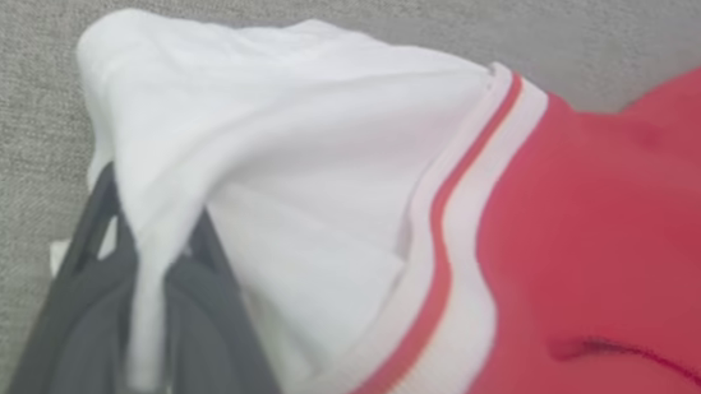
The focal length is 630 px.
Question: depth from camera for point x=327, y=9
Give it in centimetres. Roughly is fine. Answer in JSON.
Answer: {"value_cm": 20}

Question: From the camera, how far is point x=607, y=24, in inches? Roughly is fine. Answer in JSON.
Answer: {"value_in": 10}

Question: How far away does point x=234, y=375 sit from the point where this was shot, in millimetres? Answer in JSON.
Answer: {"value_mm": 67}

